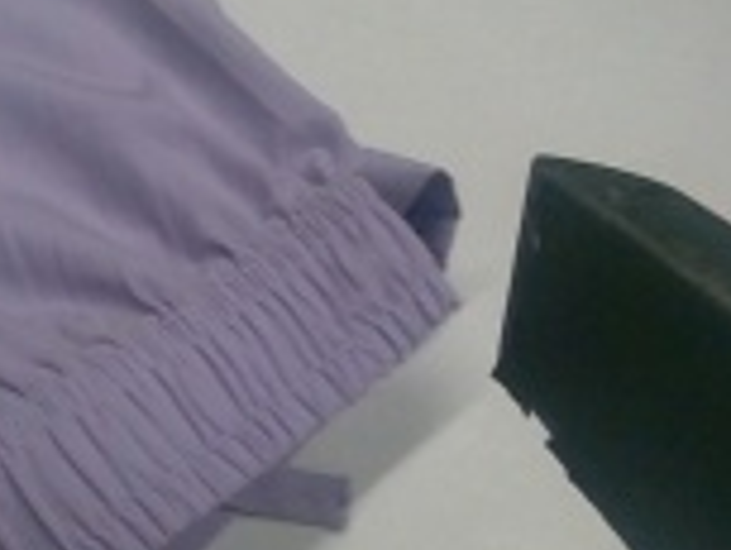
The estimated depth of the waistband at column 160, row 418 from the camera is 178 millimeters.
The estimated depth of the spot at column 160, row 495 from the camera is 163 millimeters.
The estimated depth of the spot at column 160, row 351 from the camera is 190 millimeters.
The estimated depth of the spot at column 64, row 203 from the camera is 212 millimeters.
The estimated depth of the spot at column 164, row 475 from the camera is 167 millimeters.
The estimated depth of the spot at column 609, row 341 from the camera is 98 millimeters.
